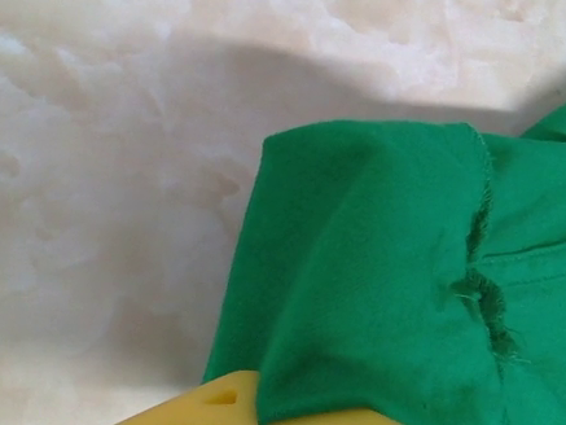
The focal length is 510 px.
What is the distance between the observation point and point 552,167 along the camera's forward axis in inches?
7.35

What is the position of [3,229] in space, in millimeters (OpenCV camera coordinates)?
(-84, 5, 148)

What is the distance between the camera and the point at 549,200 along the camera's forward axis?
18.7cm

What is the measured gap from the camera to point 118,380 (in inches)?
5.97

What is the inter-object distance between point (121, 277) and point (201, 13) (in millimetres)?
94

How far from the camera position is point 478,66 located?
0.207m

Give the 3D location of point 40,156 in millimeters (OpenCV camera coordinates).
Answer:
(-75, -17, 154)

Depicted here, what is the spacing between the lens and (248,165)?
17.3 centimetres

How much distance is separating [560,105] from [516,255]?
7.7 centimetres

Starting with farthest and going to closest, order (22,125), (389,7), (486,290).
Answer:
(389,7), (486,290), (22,125)

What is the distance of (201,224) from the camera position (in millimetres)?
166

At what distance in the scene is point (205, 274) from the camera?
16.4cm

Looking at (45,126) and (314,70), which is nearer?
(45,126)

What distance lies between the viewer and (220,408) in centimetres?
7.6

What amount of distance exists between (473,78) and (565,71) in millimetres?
47

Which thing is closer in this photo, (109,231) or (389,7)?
(109,231)

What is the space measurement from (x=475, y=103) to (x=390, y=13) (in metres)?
0.049
